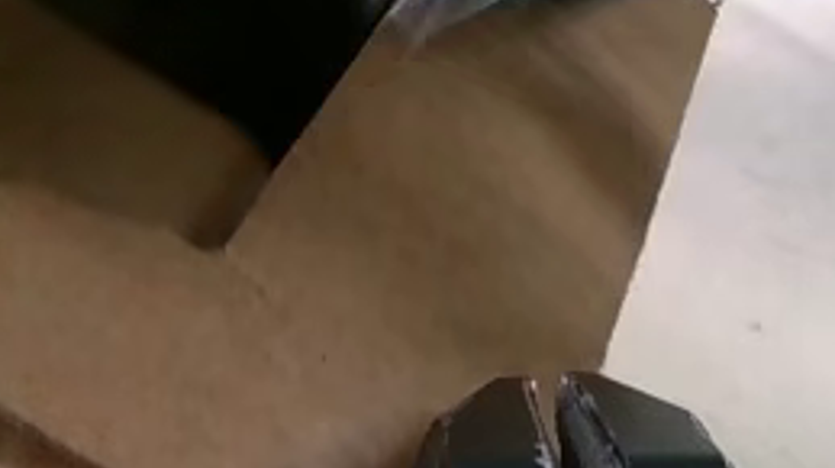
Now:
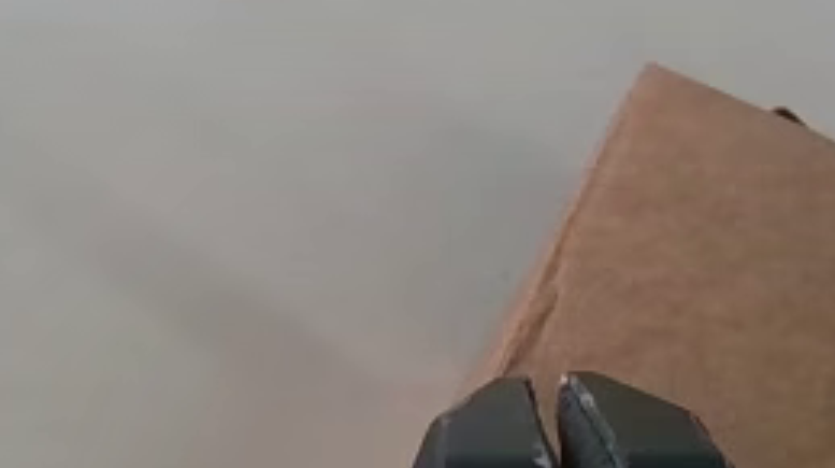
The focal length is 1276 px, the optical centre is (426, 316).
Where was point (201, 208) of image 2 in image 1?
out of view
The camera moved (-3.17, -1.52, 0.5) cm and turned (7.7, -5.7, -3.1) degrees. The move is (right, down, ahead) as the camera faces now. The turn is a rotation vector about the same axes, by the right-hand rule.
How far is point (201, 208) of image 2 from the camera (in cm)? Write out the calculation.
In image 1: out of view, so can't triangulate
Depth ≈ 19.1 cm
